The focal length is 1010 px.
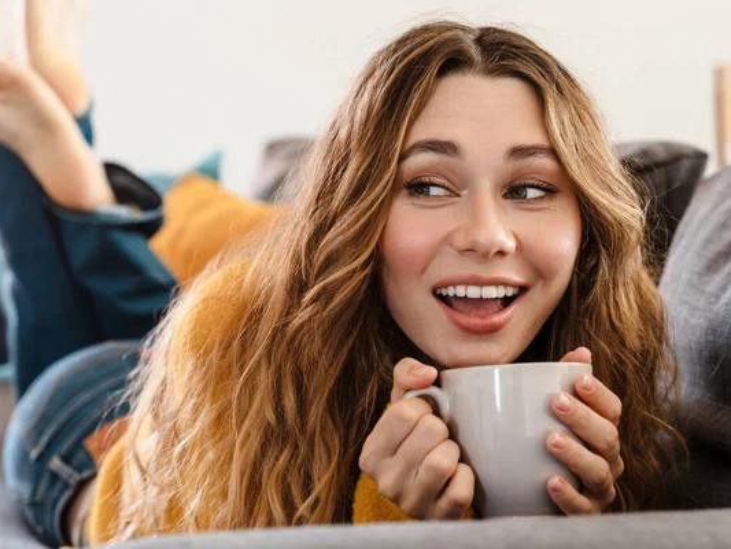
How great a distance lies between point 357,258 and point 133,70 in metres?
2.43

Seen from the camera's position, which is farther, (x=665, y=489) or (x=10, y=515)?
(x=10, y=515)

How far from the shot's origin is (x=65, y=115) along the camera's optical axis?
153 cm

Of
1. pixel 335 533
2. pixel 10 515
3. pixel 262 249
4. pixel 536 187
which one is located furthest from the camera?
pixel 10 515

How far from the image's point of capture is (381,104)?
870 millimetres

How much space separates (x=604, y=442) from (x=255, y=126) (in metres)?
2.54

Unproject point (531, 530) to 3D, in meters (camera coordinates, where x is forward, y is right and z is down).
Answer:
(0.42, 0.07, 0.11)

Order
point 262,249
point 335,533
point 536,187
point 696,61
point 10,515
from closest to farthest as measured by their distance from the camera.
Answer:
point 335,533
point 536,187
point 262,249
point 10,515
point 696,61

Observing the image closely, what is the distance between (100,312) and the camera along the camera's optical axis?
5.52ft

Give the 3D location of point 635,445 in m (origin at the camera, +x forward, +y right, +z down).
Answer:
(0.91, 0.25, 0.16)

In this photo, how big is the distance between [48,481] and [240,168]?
6.38 ft

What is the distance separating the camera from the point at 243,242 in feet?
3.66

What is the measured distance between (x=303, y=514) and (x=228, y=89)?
2447 mm

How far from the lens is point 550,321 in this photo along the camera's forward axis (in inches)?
37.6

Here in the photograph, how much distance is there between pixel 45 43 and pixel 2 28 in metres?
1.64

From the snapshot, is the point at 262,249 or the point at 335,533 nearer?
the point at 335,533

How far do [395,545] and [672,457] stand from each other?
58 cm

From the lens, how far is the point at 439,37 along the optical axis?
90cm

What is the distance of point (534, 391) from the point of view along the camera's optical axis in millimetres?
677

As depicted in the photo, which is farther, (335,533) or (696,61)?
(696,61)

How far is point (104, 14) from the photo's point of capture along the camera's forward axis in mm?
3053

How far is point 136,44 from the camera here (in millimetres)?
3087

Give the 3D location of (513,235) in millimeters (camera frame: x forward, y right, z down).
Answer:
(822, 121, -32)
